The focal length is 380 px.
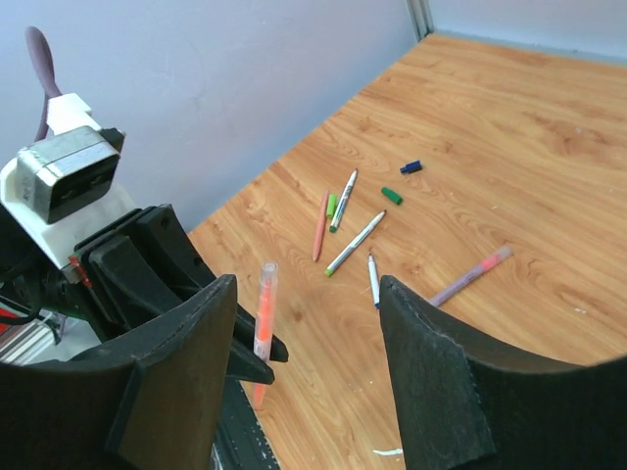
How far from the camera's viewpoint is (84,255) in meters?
0.21

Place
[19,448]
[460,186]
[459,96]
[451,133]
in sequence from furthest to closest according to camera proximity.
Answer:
[459,96] → [451,133] → [460,186] → [19,448]

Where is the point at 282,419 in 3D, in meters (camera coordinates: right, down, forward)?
(-0.034, 0.225, 0.456)

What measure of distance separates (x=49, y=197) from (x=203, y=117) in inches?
23.46

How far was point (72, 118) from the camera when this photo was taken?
21.0 cm

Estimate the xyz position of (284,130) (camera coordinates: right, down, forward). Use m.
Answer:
(-0.057, -0.224, 0.838)

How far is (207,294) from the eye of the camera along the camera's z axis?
0.397ft

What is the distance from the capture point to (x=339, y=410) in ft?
1.42

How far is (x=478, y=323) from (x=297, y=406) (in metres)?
0.23

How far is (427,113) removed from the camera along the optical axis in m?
0.68

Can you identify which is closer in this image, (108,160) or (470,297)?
(108,160)

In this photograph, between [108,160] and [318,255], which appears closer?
[108,160]

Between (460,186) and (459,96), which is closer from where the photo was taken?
(460,186)

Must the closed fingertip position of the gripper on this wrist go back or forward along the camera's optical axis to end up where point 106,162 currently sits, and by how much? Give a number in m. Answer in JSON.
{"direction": "forward", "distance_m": 0.052}

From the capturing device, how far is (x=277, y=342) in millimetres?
233

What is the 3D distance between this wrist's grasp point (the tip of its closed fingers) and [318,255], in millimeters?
439

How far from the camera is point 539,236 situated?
0.45 meters

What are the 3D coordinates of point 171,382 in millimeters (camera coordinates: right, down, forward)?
(-30, 32, 82)

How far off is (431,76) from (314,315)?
519mm

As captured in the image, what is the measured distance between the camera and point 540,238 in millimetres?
449

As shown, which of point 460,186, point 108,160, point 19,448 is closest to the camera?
point 19,448

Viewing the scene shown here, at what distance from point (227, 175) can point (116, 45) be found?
0.31 meters

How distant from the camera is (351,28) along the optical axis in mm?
797

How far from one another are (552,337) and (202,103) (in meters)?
0.67

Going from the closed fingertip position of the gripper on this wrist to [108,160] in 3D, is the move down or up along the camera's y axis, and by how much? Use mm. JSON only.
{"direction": "up", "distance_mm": 58}

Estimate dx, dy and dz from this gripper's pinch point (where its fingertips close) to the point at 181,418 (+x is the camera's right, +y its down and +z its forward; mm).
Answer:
(-24, 24, -61)

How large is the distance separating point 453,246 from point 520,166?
153 mm
